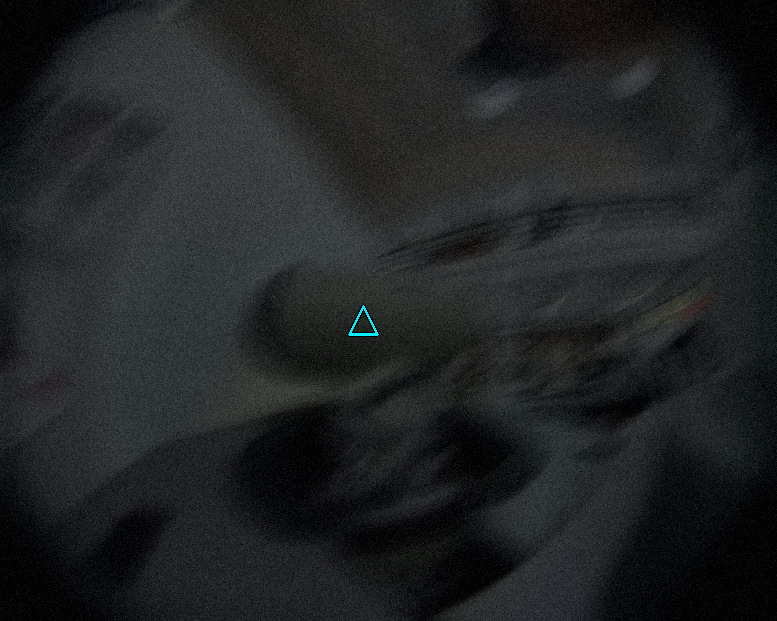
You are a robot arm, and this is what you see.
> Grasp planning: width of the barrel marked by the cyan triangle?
That'd be about 0.065 meters.
